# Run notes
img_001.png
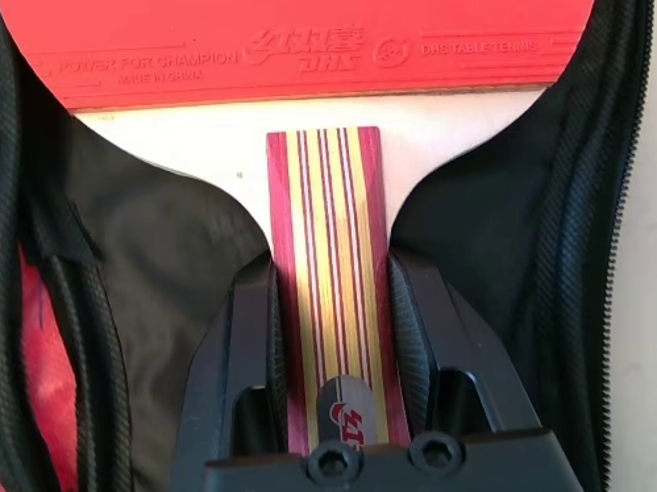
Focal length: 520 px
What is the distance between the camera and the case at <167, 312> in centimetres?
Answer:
13.1 centimetres
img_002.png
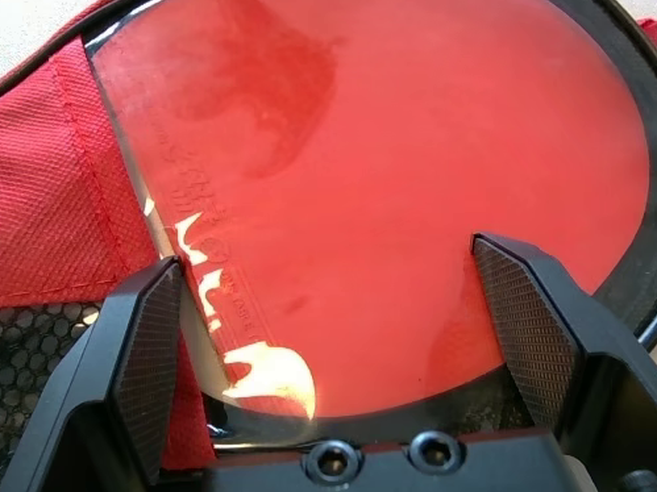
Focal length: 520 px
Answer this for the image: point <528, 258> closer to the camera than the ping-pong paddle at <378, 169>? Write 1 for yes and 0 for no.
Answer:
1
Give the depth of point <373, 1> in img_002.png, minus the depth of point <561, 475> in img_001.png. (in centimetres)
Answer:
8.9 centimetres
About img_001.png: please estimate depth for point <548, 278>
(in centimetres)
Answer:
12.5 centimetres
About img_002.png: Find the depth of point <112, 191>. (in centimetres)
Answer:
12.2 centimetres
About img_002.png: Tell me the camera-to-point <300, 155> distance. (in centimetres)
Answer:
13.1 centimetres
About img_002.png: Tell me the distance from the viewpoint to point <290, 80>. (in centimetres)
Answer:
13.8 centimetres
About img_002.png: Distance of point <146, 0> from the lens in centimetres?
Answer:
14.8 centimetres
